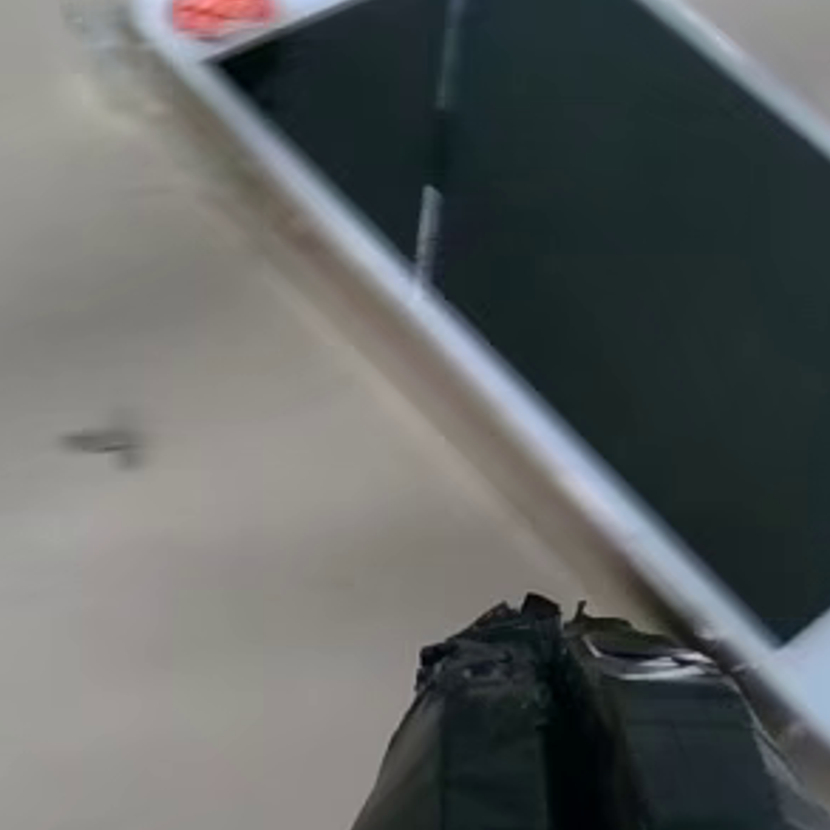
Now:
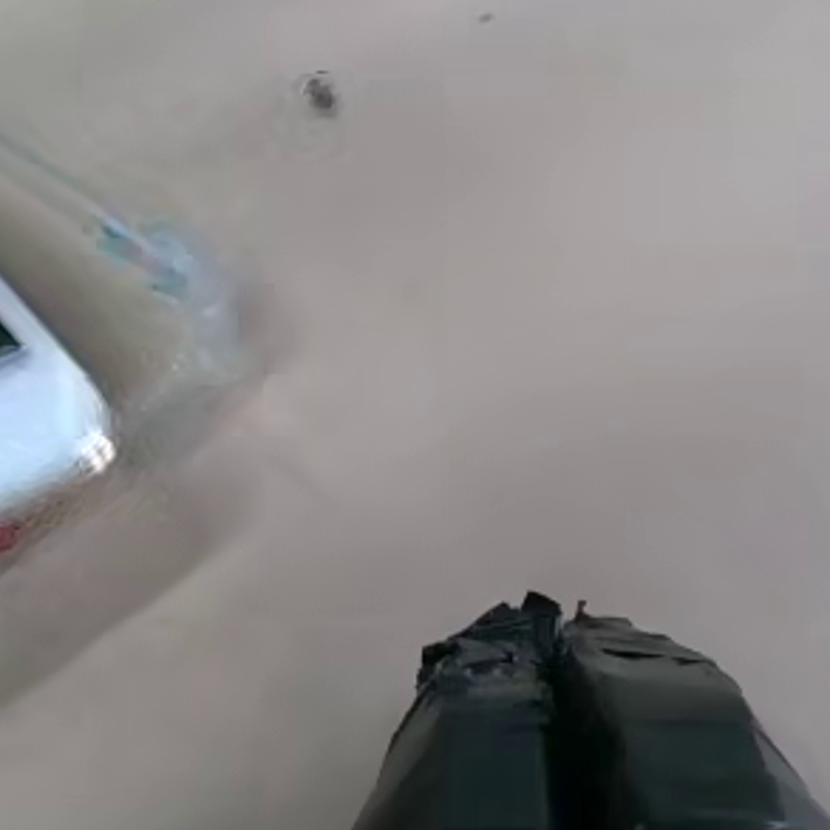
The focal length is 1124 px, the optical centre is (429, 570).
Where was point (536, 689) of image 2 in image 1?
on the gripper
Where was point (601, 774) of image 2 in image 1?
on the gripper
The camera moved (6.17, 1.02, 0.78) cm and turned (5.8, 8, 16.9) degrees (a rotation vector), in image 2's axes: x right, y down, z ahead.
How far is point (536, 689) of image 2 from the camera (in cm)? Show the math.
Same point in image 1: it moves with the camera, so can't triangulate
Estimated depth: about 7.9 cm
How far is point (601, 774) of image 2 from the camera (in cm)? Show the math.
Same point in image 1: it moves with the camera, so can't triangulate
Estimated depth: about 7.0 cm
